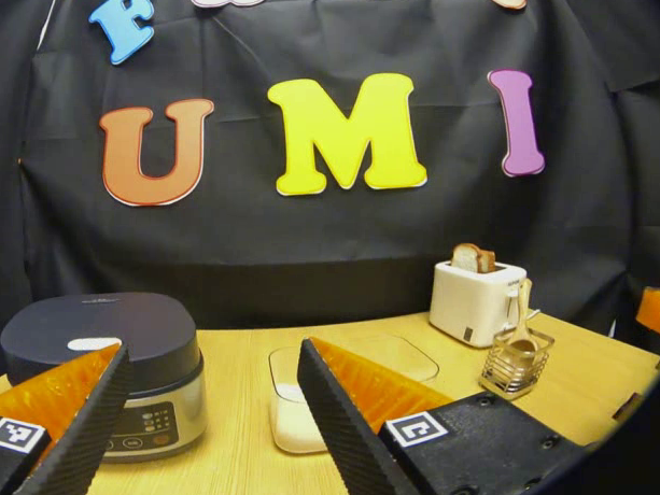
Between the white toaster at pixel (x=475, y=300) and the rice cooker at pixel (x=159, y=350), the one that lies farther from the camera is the white toaster.
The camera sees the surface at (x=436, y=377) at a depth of 50.5 cm.
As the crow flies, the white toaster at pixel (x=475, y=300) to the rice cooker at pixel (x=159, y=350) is 52.9 cm.
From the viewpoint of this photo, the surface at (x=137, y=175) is 66.5 cm away.
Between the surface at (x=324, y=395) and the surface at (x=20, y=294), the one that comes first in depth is the surface at (x=324, y=395).
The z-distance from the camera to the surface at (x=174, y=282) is 69.9 cm.
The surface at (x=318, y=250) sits 71.7 cm from the camera.
